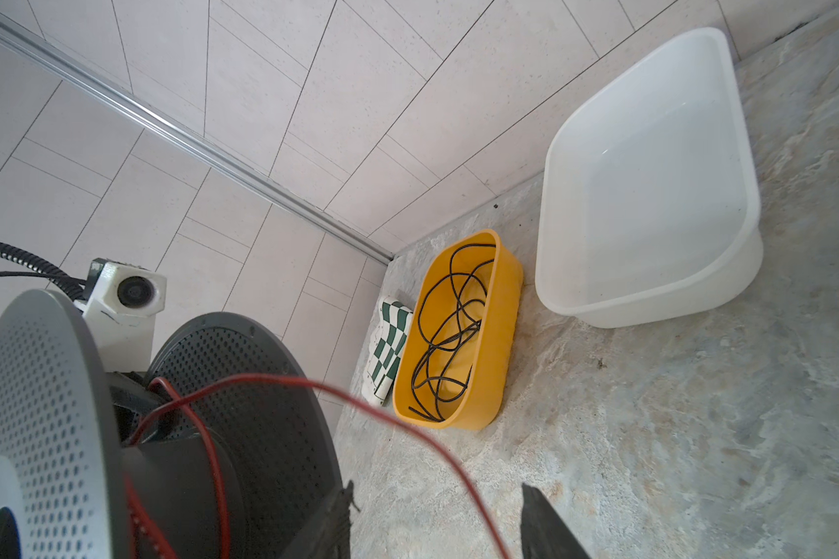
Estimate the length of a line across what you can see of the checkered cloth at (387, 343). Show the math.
Physical span: about 18.6 cm
Edges: (372, 403), (398, 301)
Apparent span = sqrt((398 - 372)^2 + (403 - 301)^2) = 105 px
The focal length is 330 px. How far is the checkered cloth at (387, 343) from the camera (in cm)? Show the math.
Distance from the camera = focal length * physical span / apparent span = 330 * 18.6 / 105 = 58.5 cm
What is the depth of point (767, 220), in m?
0.250
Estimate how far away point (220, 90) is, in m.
0.564
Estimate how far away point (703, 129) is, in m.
0.312
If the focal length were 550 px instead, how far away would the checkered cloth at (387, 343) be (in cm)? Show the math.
Distance from the camera = focal length * physical span / apparent span = 550 * 18.6 / 105 = 97.4 cm
